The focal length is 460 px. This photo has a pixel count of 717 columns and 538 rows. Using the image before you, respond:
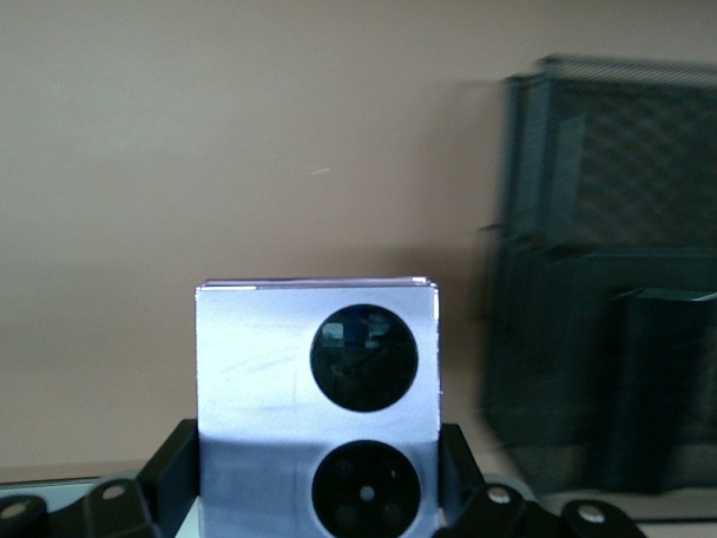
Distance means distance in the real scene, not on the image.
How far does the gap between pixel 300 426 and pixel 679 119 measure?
1.540ft

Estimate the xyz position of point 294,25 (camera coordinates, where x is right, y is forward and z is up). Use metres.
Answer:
(-0.054, 0.385, 0.206)

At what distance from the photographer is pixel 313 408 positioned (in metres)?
0.134

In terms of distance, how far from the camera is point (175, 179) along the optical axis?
1.316ft

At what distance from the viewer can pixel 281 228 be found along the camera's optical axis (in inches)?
16.42

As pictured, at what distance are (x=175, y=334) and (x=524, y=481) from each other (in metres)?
0.332

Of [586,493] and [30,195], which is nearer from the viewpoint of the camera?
[586,493]

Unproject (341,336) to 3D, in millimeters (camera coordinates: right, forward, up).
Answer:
(-5, 135, -20)

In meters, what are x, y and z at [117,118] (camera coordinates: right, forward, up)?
(-0.207, 0.388, 0.129)

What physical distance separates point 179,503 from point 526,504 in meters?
0.094

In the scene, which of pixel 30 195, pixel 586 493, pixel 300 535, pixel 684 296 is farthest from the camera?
pixel 30 195

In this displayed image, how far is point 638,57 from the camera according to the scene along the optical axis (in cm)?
41.4

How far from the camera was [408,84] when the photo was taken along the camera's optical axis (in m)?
0.402

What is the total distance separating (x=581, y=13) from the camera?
0.403m

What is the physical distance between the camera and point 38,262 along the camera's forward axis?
405 millimetres

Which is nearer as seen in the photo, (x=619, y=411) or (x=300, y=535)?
(x=300, y=535)

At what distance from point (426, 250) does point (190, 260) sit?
0.716 ft

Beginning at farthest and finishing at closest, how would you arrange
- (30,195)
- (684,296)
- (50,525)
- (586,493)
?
(30,195) > (586,493) > (684,296) > (50,525)

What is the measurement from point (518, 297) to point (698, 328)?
0.121 m

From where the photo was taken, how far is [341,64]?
0.394m

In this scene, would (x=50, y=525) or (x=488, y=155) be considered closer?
(x=50, y=525)

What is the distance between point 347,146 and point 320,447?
0.318 meters

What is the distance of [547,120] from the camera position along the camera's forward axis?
342mm
